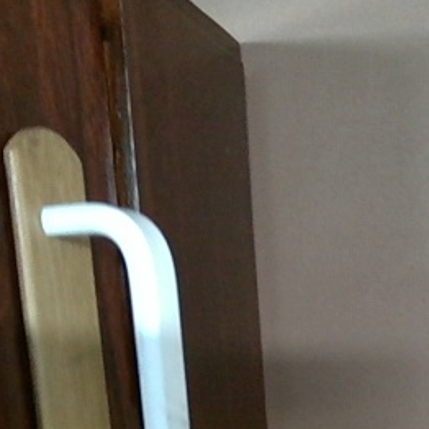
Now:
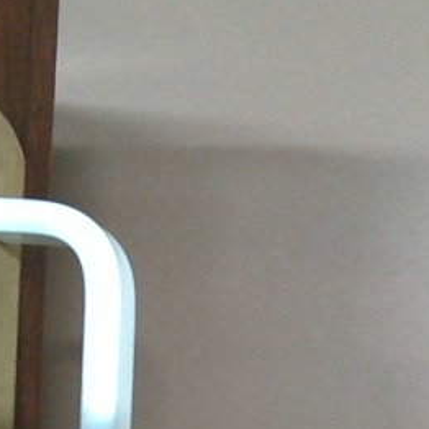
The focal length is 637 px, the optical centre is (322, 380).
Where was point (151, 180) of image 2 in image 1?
[421, 97]
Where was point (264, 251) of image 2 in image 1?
out of view
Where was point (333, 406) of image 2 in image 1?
out of view
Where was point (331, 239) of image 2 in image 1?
out of view
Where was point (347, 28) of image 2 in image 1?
out of view
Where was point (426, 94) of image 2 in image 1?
out of view
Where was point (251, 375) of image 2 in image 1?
out of view
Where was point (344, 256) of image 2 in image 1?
out of view
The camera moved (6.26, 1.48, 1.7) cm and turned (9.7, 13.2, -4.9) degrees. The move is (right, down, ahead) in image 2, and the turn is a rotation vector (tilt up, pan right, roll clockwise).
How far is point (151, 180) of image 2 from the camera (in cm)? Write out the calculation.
Same point in image 1: (421, 97)
Lens distortion: small
Without the rotation = (421, 97) rotated by (-9.7, -13.2, 4.9) degrees = (290, 224)
Shift in x = 290 - 151 = 139 px
Pixels from centre = 290 - 322 = -32 px
Depth = (focal length · move right - pixels from centre · move ahead) / shift = (637 · 6.26 - (-32) · 1.7) / 139 = (3987.62 - (-54.4)) / 139 = 4042.02 / 139 = 29.1 cm
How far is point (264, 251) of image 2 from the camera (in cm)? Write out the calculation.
Same point in image 1: out of view, so can't triangulate
Depth ≈ 28.3 cm
